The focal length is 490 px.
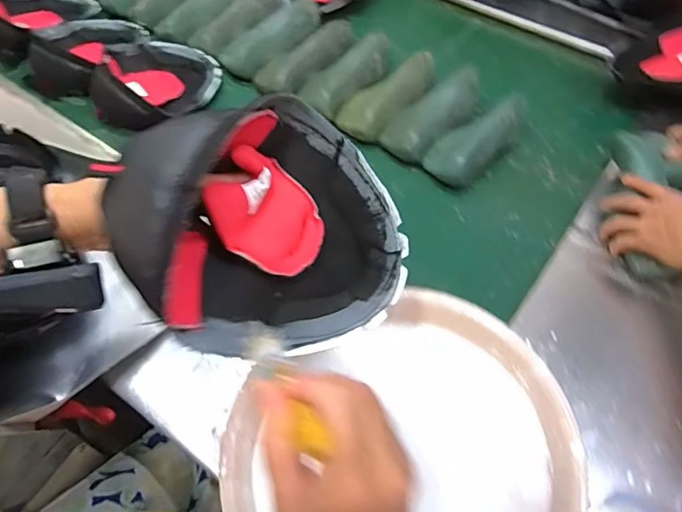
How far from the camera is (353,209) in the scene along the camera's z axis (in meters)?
0.42

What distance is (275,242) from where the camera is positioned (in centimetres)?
38.1

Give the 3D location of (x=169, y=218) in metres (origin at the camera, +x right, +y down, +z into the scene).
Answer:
(-0.103, -0.023, 0.303)

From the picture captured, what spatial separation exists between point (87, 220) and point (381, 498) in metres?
0.27

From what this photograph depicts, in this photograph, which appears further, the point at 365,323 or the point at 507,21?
the point at 507,21

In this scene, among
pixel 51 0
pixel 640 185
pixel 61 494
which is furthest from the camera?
pixel 51 0

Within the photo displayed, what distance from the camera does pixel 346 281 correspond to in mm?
411

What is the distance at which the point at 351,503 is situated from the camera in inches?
8.68

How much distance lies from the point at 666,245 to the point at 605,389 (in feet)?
0.65

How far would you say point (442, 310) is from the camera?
509 millimetres

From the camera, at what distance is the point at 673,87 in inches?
34.45

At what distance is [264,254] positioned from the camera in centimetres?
37.3

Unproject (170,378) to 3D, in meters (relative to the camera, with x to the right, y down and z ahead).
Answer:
(-0.201, 0.145, 0.589)

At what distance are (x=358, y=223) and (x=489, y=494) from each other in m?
0.28

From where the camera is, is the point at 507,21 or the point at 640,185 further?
the point at 507,21

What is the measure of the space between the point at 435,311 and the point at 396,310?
0.04 metres

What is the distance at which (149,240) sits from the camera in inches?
12.01

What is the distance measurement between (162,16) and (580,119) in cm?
88.3

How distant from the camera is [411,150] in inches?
32.27

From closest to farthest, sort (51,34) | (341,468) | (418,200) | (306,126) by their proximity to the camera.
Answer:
1. (341,468)
2. (306,126)
3. (418,200)
4. (51,34)

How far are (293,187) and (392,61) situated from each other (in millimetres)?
681

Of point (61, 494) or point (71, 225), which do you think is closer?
point (71, 225)

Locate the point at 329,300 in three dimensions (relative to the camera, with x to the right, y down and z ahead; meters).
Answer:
(-0.009, 0.036, 0.401)
